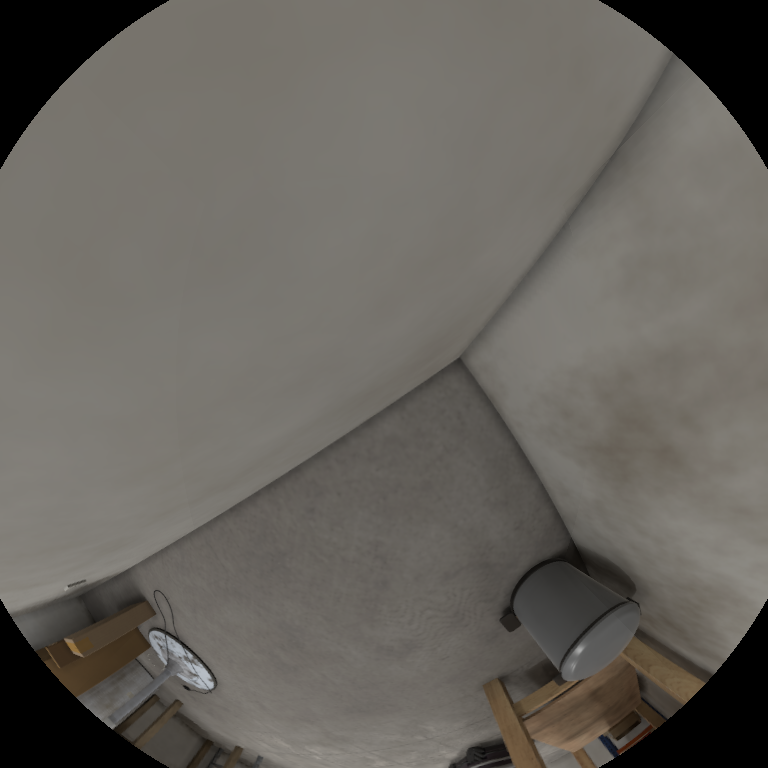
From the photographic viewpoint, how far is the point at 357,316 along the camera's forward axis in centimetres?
15.4

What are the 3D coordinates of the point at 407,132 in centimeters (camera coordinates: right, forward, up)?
(0.7, 5.5, 7.7)

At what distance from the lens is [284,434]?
11.63 inches

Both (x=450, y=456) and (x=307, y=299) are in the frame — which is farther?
(x=450, y=456)

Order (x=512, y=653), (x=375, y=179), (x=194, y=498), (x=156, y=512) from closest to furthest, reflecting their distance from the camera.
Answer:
1. (x=375, y=179)
2. (x=156, y=512)
3. (x=194, y=498)
4. (x=512, y=653)

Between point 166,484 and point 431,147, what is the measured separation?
0.304m

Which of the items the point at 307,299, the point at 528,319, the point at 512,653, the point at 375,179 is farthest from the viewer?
the point at 512,653

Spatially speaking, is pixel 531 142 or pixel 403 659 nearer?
pixel 531 142

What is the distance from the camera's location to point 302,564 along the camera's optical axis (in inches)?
24.81

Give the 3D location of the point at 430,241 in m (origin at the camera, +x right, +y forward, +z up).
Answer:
(0.024, 0.123, 0.074)

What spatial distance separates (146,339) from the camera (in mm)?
63

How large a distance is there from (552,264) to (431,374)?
17.52 inches

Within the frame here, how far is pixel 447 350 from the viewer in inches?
19.22

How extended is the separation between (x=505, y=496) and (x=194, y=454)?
29.43 inches

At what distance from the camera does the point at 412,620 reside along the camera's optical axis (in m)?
0.584

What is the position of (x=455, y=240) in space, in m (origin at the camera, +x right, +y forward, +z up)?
(0.042, 0.135, 0.084)

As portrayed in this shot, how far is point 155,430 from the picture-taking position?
0.349 feet

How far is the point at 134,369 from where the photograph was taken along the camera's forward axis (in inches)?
2.66

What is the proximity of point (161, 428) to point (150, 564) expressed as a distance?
121.9 cm

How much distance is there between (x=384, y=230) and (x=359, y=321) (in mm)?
71

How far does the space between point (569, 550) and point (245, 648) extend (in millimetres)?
1236

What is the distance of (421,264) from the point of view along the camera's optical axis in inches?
5.55

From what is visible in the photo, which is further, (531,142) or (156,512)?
(156,512)
